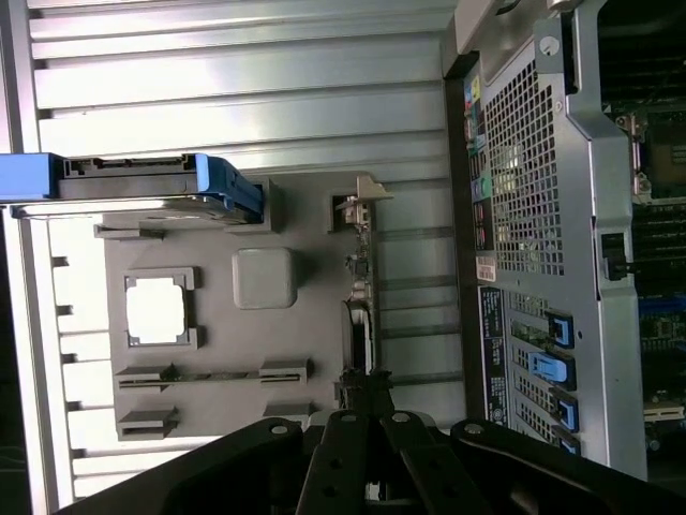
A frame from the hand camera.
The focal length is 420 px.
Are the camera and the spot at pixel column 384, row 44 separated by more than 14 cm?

yep

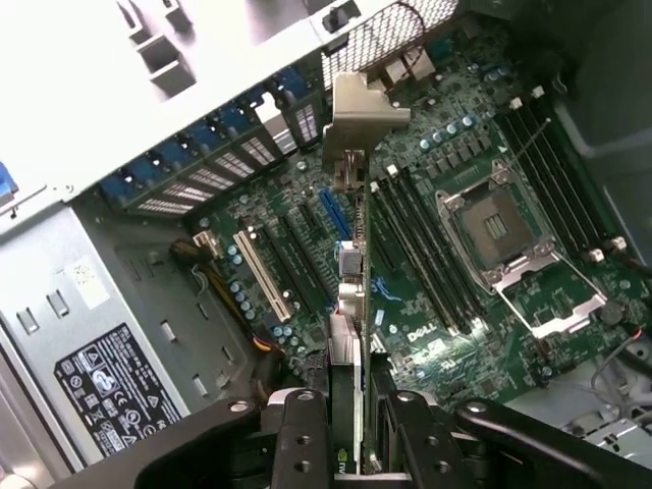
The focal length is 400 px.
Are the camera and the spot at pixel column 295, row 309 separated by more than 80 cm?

nope

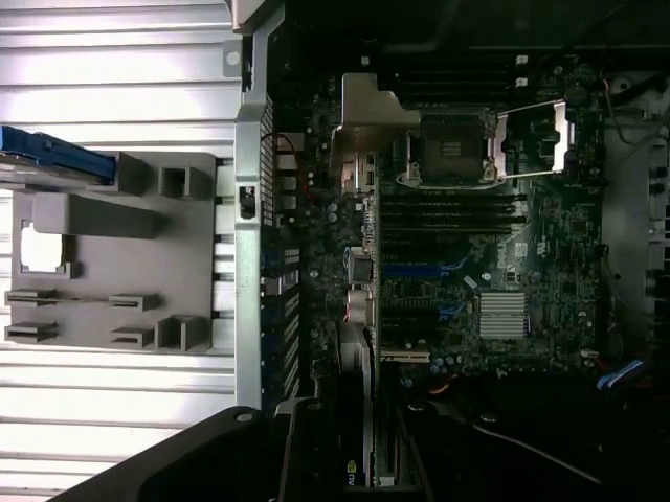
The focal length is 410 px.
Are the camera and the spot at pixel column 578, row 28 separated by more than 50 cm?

nope

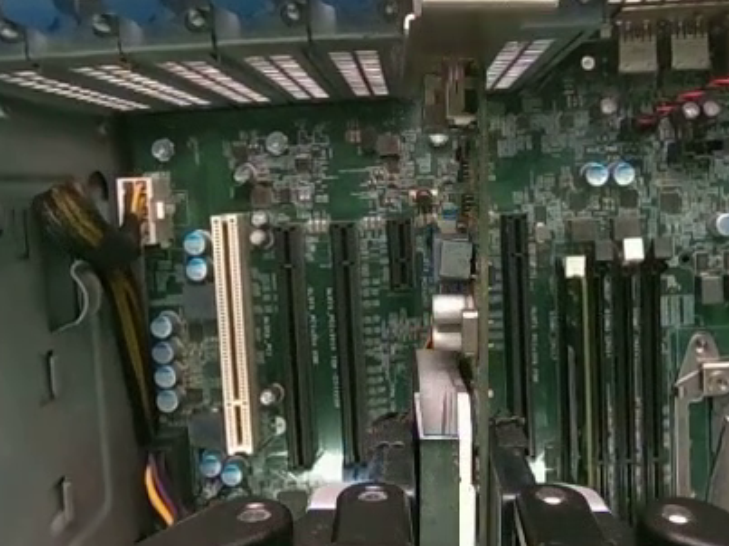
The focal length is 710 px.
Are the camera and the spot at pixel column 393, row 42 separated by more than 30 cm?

nope

